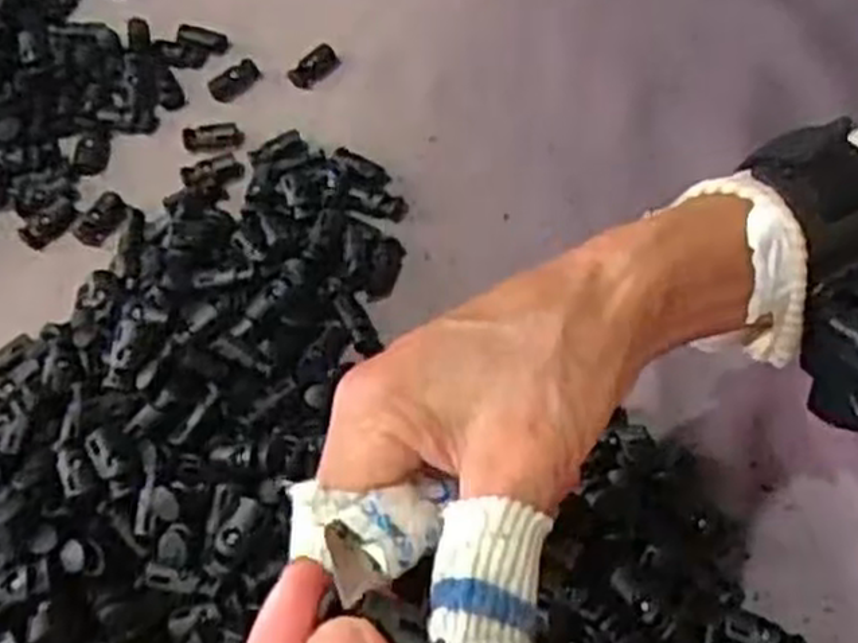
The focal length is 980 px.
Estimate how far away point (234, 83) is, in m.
0.518
